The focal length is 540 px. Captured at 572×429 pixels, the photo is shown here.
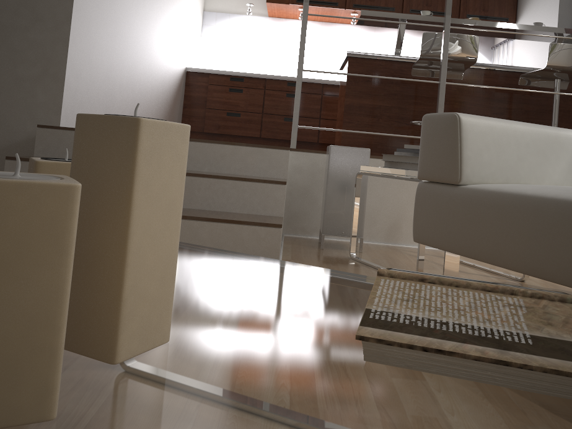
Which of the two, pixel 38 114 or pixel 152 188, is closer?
pixel 152 188

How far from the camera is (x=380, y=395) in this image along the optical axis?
408mm

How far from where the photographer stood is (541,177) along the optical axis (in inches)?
62.9

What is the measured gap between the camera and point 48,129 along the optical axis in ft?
8.39

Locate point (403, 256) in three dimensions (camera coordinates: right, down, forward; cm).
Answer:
(54, 19, 254)

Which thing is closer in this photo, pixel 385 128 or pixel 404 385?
pixel 404 385

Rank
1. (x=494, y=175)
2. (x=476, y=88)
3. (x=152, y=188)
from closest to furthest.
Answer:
(x=152, y=188) → (x=494, y=175) → (x=476, y=88)

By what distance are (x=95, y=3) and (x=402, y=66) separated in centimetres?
222

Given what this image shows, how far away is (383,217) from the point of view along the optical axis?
284 cm

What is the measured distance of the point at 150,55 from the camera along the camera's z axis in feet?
14.0

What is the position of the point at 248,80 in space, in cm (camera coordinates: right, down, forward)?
(-41, -142, 567)

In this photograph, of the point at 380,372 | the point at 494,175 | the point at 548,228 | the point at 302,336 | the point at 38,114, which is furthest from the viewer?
the point at 38,114

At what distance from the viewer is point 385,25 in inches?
158

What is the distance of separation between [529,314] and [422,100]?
375 centimetres

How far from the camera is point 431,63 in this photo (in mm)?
3586

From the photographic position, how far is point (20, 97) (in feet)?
9.15

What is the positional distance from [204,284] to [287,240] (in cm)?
203

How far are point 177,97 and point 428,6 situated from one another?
284 cm

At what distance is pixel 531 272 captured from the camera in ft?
4.15

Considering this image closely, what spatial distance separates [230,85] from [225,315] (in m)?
5.36

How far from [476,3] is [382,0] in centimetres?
103

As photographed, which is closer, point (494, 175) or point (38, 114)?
point (494, 175)

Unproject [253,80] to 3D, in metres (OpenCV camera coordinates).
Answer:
(-0.35, -1.42, 5.67)
